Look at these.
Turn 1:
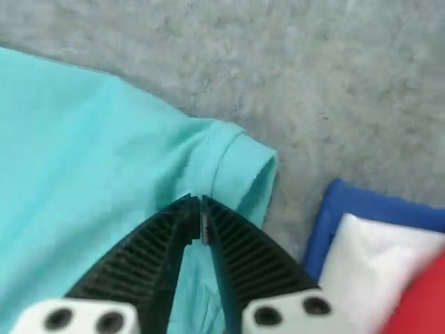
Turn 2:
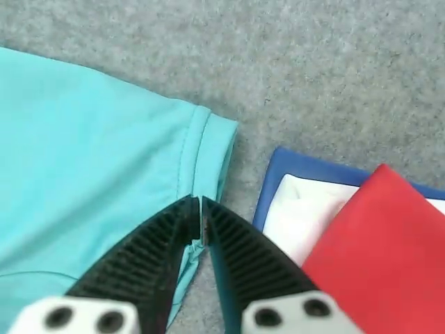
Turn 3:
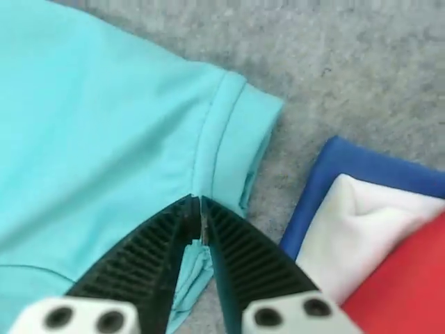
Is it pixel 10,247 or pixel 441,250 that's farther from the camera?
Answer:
pixel 10,247
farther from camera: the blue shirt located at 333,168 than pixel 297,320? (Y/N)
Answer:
Y
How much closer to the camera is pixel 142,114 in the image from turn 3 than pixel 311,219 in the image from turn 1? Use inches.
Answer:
0.9 inches
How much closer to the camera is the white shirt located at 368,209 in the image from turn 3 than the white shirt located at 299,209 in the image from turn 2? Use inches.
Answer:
1.6 inches
